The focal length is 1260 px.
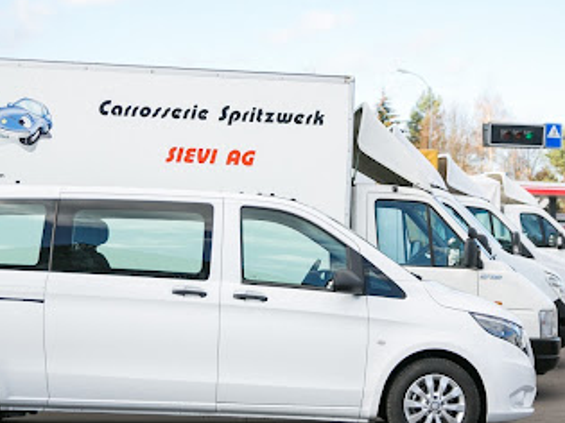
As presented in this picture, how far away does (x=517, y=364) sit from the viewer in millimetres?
9101

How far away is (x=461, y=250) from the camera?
12.8m

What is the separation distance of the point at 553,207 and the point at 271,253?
5225cm

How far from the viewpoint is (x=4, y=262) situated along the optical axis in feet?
29.7

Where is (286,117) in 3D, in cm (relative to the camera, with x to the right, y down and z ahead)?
(4, -92, 1236)

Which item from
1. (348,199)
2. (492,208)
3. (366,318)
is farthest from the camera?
(492,208)

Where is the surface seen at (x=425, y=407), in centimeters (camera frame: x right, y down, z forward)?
(102, 139, 899)

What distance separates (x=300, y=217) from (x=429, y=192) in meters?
4.47

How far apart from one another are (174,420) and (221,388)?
2.00 meters

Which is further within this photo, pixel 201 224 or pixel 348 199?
pixel 348 199

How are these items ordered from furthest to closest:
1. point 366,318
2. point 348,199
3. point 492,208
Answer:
1. point 492,208
2. point 348,199
3. point 366,318

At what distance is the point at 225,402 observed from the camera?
29.3 ft

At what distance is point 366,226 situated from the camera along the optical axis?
12.6 meters

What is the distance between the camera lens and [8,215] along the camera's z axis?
9122 millimetres

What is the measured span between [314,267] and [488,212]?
997cm

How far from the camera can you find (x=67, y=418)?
10.9 m

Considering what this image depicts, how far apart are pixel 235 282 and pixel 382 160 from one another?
4.78m

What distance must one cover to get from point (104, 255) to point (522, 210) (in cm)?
1644

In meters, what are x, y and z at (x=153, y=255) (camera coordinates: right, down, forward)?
(-0.91, 0.31, 9.04)

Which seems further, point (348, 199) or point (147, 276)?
point (348, 199)

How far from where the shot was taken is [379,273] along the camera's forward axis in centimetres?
908

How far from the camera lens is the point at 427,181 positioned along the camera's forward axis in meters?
14.2

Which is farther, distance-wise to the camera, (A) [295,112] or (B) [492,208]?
(B) [492,208]
